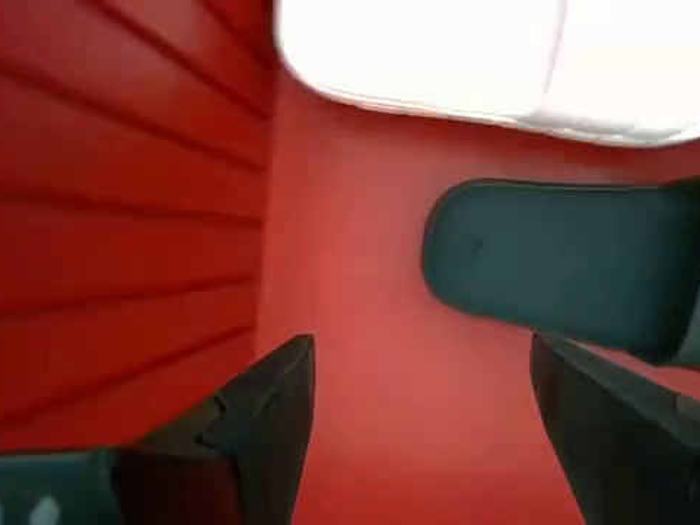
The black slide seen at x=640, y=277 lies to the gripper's right.
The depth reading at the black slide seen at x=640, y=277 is two hundred twenty-seven millimetres.
